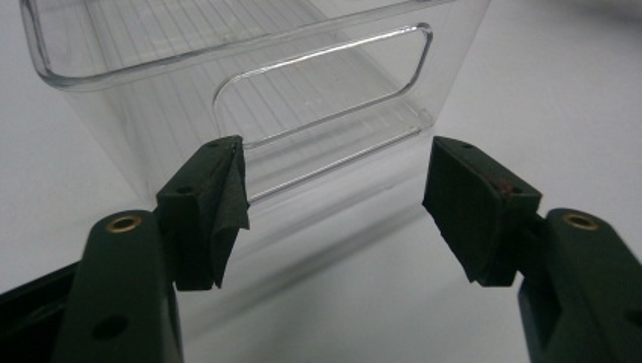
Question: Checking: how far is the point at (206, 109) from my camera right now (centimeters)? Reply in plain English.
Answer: The depth is 10.0 cm.

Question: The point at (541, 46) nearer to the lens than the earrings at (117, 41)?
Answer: I can't spot any earrings.

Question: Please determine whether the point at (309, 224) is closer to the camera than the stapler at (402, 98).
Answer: I don't see the stapler anywhere in the frame.

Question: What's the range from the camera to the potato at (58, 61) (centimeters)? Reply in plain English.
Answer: I'd need a view that shows the potato, and this one doesn't.

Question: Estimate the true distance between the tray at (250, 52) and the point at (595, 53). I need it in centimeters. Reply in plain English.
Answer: I get 28.3 cm.

